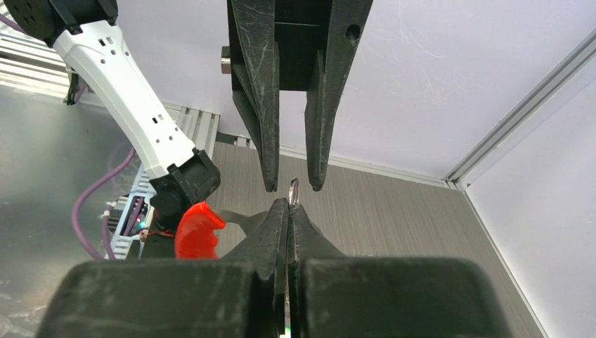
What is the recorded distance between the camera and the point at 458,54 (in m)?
0.657

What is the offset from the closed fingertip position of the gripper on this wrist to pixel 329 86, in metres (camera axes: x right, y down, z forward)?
(0.021, -0.061, 0.005)

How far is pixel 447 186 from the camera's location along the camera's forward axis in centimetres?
88.5

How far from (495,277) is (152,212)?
0.740 m

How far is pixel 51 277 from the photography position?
403 mm

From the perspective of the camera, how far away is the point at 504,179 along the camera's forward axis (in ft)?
2.607

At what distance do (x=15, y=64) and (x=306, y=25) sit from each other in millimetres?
771

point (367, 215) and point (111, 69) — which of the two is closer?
point (111, 69)

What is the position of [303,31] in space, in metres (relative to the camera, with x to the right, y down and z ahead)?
(0.005, -0.076, 0.162)

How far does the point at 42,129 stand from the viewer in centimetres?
55.2

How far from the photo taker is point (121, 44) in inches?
14.64

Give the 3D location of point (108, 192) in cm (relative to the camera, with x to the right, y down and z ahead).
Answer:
(-31.5, 3.4, 51.1)

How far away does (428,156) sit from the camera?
883 mm

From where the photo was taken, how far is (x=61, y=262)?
419 millimetres

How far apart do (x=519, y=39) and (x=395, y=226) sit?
1.566 ft

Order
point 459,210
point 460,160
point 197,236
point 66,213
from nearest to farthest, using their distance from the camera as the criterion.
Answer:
1. point 197,236
2. point 66,213
3. point 459,210
4. point 460,160

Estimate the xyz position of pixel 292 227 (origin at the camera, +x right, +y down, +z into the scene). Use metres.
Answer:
(-0.001, 0.019, 0.109)

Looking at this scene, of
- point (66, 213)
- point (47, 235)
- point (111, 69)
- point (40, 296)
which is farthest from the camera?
point (66, 213)

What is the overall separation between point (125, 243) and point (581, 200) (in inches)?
34.35

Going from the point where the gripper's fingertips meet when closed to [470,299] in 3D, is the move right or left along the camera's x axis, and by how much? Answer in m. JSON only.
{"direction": "right", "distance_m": 0.022}

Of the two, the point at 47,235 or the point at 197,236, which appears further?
the point at 47,235

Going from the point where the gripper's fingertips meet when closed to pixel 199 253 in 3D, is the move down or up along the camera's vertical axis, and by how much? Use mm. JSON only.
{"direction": "down", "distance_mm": 31}

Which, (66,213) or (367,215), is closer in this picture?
(66,213)

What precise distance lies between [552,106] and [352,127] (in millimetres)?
464

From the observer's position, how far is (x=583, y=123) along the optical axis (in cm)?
64.5

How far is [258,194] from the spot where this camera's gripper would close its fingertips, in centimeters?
47.6

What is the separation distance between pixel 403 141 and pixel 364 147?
0.107 m
